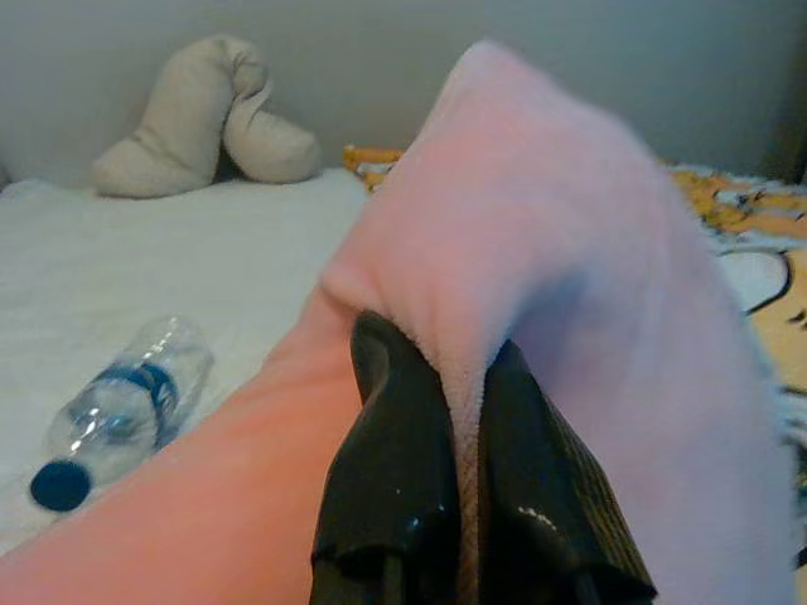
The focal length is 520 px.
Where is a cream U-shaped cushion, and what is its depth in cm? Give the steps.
Location: (203, 120)
Opposite edges: (193, 43), (208, 184)
Span in pixels = √((208 − 193)² + (184 − 43)²) = 142 px
Real span ≈ 27.9 cm
Distance from the camera = focal length × real span ÷ span in pixels = 520 × 27.9 ÷ 142 = 102.2 cm
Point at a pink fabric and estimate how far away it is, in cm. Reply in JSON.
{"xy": [555, 252], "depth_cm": 10.4}
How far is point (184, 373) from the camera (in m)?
0.427
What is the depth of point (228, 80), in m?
1.045
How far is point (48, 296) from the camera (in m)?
0.617
